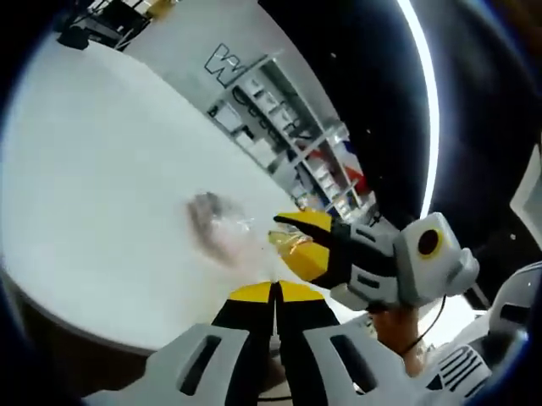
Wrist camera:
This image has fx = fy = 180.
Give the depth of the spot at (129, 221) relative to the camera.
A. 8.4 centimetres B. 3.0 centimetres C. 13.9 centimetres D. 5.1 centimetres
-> A.
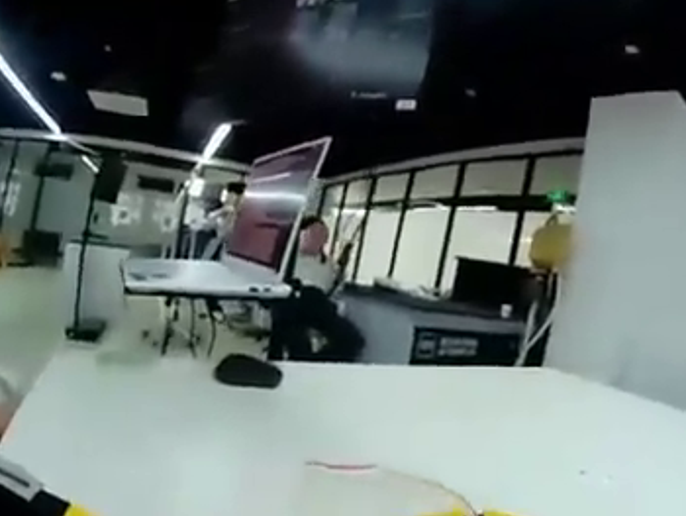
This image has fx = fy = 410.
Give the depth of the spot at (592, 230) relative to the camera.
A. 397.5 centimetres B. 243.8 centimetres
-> B.
